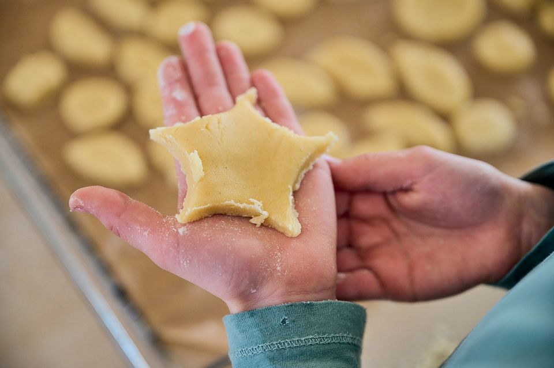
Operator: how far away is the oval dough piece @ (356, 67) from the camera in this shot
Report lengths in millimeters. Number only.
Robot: 499
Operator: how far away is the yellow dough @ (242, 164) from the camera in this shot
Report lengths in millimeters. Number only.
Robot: 316
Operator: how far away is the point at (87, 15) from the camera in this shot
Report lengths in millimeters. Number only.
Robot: 512
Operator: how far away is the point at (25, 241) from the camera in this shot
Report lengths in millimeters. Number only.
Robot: 459
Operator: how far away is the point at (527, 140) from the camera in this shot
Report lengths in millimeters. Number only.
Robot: 491
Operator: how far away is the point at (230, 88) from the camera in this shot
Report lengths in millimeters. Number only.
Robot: 373
